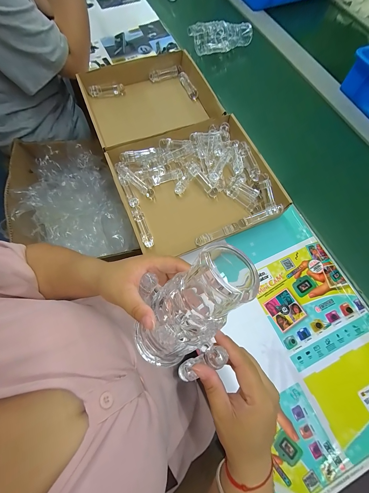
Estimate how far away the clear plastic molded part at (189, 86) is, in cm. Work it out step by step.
Opposite edges: (179, 72), (197, 99)
Physical size ≈ 8.9 cm
Size in the image = √((197 − 179)² + (99 − 72)²) = 32 px
Focal length ≈ 210 px
Depth = focal length × physical size ÷ size in the image = 210 × 8.9 ÷ 32 = 58.4 cm
